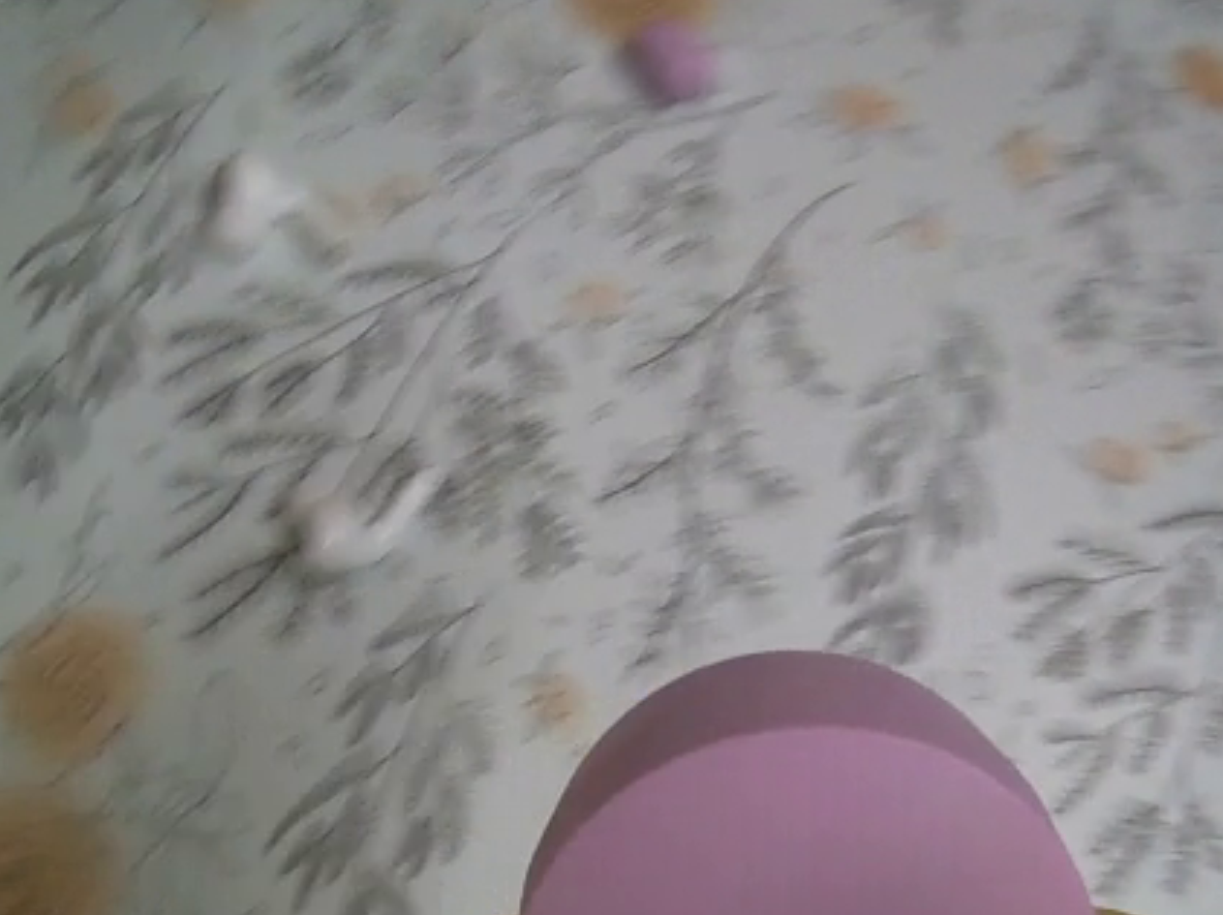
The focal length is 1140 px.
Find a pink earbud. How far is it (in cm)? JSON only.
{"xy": [672, 59], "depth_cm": 28.8}
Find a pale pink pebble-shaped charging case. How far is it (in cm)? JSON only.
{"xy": [809, 881], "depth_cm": 7.1}
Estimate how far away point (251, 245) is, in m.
0.26
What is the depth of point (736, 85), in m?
0.30
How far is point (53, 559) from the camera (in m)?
0.24
